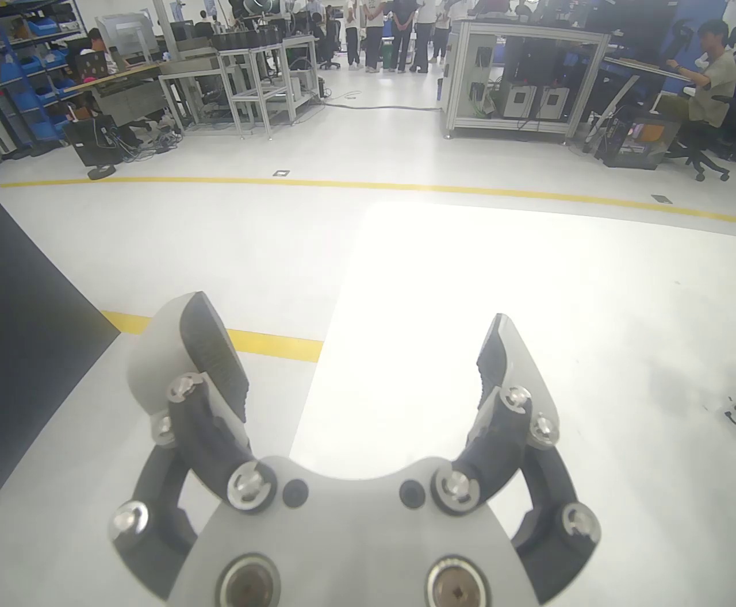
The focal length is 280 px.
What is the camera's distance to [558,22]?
207.6cm

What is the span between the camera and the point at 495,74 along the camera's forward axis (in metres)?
2.771

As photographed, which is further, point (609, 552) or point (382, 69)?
point (382, 69)

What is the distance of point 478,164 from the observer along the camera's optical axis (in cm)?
233.5

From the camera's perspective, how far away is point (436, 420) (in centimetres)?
27.1

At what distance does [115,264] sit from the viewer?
5.258ft

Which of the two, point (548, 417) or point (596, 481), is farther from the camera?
point (596, 481)

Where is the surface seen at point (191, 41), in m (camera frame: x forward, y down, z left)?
(3.035, -3.169, 2.003)

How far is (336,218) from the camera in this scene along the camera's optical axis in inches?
71.86

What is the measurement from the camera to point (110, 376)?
112.1cm

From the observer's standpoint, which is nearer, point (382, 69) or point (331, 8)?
point (331, 8)

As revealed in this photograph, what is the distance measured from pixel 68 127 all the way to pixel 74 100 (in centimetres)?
56.1

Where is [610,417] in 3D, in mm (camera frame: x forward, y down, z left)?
(264, 116, -258)

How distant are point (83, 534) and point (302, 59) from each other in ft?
16.326

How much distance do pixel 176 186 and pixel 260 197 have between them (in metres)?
0.866

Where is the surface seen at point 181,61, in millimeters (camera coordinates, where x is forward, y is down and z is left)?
(2793, -2667, 1933)

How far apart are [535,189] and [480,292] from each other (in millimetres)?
2157

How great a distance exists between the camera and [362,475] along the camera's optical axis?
24.0 cm

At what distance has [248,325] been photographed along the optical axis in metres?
1.251

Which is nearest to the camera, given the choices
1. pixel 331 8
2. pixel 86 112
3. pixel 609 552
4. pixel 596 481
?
pixel 609 552

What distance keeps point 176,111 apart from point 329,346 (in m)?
4.393

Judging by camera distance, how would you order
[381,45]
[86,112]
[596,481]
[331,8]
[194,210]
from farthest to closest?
[381,45], [331,8], [86,112], [194,210], [596,481]

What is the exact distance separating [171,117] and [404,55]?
166.73 inches
